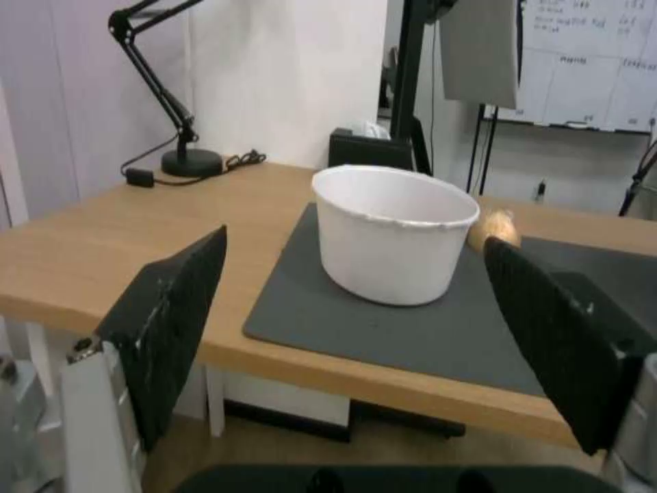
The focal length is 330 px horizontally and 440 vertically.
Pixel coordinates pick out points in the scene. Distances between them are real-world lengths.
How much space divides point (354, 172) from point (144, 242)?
337 mm

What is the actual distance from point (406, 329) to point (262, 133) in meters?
0.707

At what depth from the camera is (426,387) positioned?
31.8cm

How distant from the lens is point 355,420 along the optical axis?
1301 millimetres

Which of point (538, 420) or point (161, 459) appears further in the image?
point (161, 459)

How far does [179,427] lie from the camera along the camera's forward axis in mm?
1216

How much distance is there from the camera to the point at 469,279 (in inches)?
19.27

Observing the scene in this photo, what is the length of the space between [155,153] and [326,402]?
2.736ft

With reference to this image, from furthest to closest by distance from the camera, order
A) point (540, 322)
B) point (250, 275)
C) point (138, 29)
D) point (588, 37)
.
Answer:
point (588, 37) → point (138, 29) → point (250, 275) → point (540, 322)

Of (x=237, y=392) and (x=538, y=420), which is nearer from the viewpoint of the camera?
(x=538, y=420)

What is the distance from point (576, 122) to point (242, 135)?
2.886 m

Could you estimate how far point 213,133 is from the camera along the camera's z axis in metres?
0.972

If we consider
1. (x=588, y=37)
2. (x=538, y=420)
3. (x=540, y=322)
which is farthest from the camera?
(x=588, y=37)

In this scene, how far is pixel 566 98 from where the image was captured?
264.6cm

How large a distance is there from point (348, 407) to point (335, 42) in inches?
34.87

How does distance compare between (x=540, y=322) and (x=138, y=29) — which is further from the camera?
(x=138, y=29)

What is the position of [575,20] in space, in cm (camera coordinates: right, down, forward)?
(187.3, -128.3, 249.0)

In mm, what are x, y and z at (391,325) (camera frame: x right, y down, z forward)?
(74, 68, 384)

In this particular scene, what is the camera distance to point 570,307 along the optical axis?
0.082 metres

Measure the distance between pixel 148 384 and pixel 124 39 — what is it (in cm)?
87.5

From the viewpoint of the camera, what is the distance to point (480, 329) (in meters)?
0.392

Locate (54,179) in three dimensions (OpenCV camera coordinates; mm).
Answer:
(-849, -157, 1017)

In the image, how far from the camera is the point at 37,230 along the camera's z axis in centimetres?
50.0
